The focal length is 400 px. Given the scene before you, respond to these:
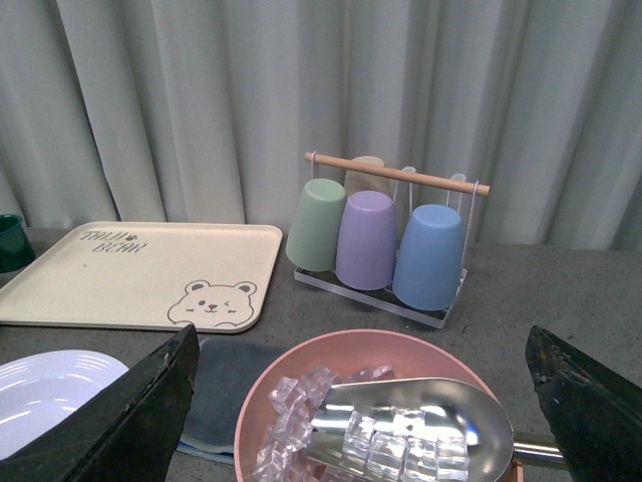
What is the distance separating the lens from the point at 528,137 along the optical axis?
0.634 m

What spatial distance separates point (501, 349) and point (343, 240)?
0.760 feet

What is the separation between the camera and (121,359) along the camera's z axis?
47.5 cm

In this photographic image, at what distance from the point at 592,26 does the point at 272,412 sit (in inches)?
24.31

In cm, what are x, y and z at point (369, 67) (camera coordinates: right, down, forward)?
(7.2, -26.7, 59.6)

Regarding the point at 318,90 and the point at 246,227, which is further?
the point at 246,227

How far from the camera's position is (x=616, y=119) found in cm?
59.8

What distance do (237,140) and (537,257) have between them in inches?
20.95

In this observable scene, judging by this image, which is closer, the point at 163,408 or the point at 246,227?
the point at 163,408

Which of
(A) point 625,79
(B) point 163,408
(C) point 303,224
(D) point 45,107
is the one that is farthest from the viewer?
(D) point 45,107

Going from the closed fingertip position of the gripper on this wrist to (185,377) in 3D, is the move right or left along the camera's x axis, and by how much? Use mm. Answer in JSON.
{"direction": "left", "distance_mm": 39}

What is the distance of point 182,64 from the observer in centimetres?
56.1

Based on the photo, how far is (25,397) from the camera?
16.21 inches

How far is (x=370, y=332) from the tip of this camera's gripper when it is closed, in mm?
277

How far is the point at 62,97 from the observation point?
2.017 feet

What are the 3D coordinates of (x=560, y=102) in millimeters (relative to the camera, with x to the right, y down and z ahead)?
(353, -212, 586)

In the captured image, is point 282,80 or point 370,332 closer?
point 370,332

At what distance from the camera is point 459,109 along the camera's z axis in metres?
0.614

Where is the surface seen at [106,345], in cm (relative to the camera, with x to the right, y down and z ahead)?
(-26.7, 12.5, 49.4)

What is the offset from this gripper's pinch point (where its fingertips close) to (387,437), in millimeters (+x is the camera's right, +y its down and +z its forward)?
(41, 119, 194)

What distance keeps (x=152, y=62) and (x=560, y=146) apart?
0.635m

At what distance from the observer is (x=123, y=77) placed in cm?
59.3

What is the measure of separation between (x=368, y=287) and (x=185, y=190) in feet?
1.242

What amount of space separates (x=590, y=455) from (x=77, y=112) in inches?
29.74

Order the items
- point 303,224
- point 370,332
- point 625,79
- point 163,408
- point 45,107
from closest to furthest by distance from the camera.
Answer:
point 163,408, point 370,332, point 303,224, point 625,79, point 45,107

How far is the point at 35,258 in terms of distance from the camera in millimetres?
673

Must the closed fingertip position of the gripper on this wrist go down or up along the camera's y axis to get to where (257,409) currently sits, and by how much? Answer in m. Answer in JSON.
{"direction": "down", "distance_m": 0.106}
